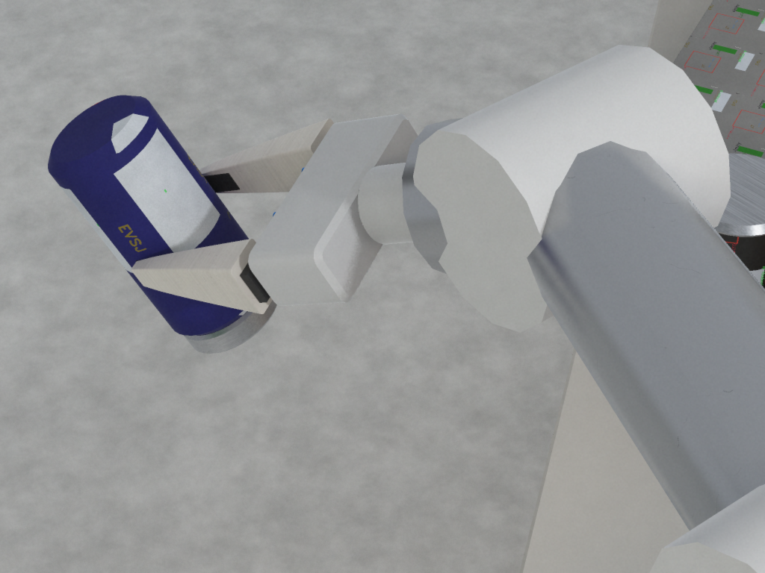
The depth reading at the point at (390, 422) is 2.3 m.
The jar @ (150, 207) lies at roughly 0.9 m from the camera.
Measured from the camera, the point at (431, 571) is 2.1 m away.
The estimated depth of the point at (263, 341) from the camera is 2.4 m.
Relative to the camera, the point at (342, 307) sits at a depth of 2.4 m.
